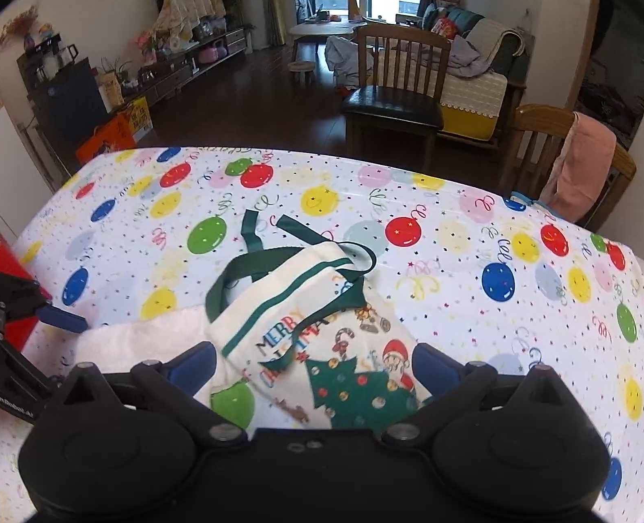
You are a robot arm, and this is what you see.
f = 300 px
[INFO] estimated depth of the balloon tablecloth at column 484, row 322: 22 centimetres
[INFO] depth at the spot at column 542, row 257: 26 centimetres
[INFO] the spot at column 134, row 288 distance from lens: 26 centimetres
